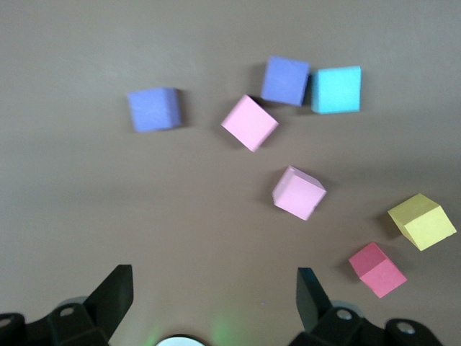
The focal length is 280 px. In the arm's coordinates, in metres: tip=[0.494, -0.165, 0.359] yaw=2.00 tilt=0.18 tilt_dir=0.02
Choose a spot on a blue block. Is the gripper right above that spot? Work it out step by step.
Blue block: at (287, 75)
Spot straight below the gripper: (241, 160)
Offset right in the picture ≈ 0.071 m
Offset up in the picture ≈ 0.139 m
Picture right, in the arm's axes = (cos(yaw), sin(yaw)) = (cos(2.00), sin(2.00)) = (-0.416, 0.909)
Picture up, in the arm's axes = (-sin(yaw), cos(yaw)) = (-0.909, -0.416)
Move = offset right × picture right + offset up × picture up = 0.071 × (-0.416, 0.909) + 0.139 × (-0.909, -0.416) = (-0.156, 0.007) m
New position = tip + move = (0.494, -0.165) + (-0.156, 0.007) = (0.338, -0.158) m
Distance to move = √((-0.156)² + 0.007²) = 0.156 m
Lined up (within 0.02 m)? 0.156 ≥ 0.02, so no
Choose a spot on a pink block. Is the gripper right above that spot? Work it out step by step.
Pink block: at (247, 122)
Spot straight below the gripper: (241, 160)
Offset right in the picture ≈ 0.013 m
Offset up in the picture ≈ 0.072 m
Picture right, in the arm's axes = (cos(yaw), sin(yaw)) = (cos(2.00), sin(2.00)) = (-0.416, 0.909)
Picture up, in the arm's axes = (-sin(yaw), cos(yaw)) = (-0.909, -0.416)
Move = offset right × picture right + offset up × picture up = 0.013 × (-0.416, 0.909) + 0.072 × (-0.909, -0.416) = (-0.071, -0.018) m
New position = tip + move = (0.494, -0.165) + (-0.071, -0.018) = (0.423, -0.183) m
Distance to move = √((-0.071)² + (-0.018)²) = 0.073 m
Lined up (within 0.02 m)? 0.073 ≥ 0.02, so no
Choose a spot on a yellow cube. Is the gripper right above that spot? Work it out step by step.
Yellow cube: at (421, 220)
Spot straight below the gripper: (241, 160)
Offset right in the picture ≈ 0.302 m
Offset up in the picture ≈ -0.091 m
Picture right, in the arm's axes = (cos(yaw), sin(yaw)) = (cos(2.00), sin(2.00)) = (-0.416, 0.909)
Picture up, in the arm's axes = (-sin(yaw), cos(yaw)) = (-0.909, -0.416)
Move = offset right × picture right + offset up × picture up = 0.302 × (-0.416, 0.909) + (-0.091) × (-0.909, -0.416) = (-0.043, 0.312) m
New position = tip + move = (0.494, -0.165) + (-0.043, 0.312) = (0.451, 0.147) m
Distance to move = √((-0.043)² + 0.312²) = 0.315 m
Lined up (within 0.02 m)? 0.315 ≥ 0.02, so no
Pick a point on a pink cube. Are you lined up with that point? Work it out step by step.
Pink cube: at (373, 267)
Spot straight below the gripper: (241, 160)
Offset right in the picture ≈ 0.236 m
Offset up in the picture ≈ -0.184 m
Picture right, in the arm's axes = (cos(yaw), sin(yaw)) = (cos(2.00), sin(2.00)) = (-0.416, 0.909)
Picture up, in the arm's axes = (-sin(yaw), cos(yaw)) = (-0.909, -0.416)
Move = offset right × picture right + offset up × picture up = 0.236 × (-0.416, 0.909) + (-0.184) × (-0.909, -0.416) = (0.069, 0.291) m
New position = tip + move = (0.494, -0.165) + (0.069, 0.291) = (0.563, 0.126) m
Distance to move = √(0.069² + 0.291²) = 0.299 m
Lined up (within 0.02 m)? 0.299 ≥ 0.02, so no
